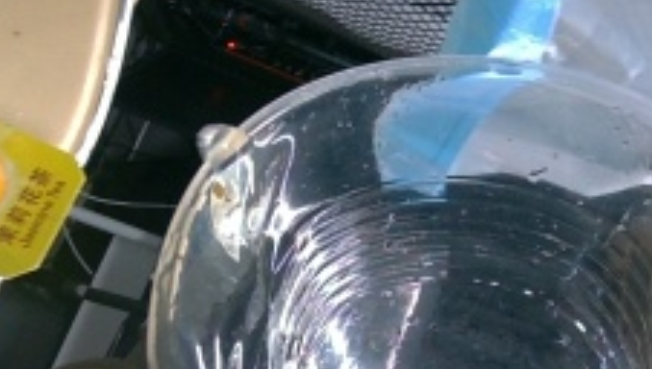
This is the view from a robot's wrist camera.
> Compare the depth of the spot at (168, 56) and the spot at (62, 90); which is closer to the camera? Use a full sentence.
Of the spot at (168, 56) and the spot at (62, 90), the lower depth value goes to the spot at (62, 90).
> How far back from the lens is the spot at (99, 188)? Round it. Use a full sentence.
Relative to the camera, the spot at (99, 188) sits at a depth of 2.2 metres.
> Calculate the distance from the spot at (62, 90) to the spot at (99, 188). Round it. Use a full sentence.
As the crow flies, the spot at (62, 90) to the spot at (99, 188) is 2.1 metres.
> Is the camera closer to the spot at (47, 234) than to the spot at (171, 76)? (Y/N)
Y.
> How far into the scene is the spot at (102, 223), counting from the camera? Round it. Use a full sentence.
The z-distance from the camera to the spot at (102, 223) is 2.0 metres.
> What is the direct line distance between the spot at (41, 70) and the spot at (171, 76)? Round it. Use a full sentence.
Measured in 3D, the distance from the spot at (41, 70) to the spot at (171, 76) is 1.9 metres.
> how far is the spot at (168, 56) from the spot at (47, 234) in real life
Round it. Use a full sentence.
The actual distance between the spot at (47, 234) and the spot at (168, 56) is close to 2.1 metres.
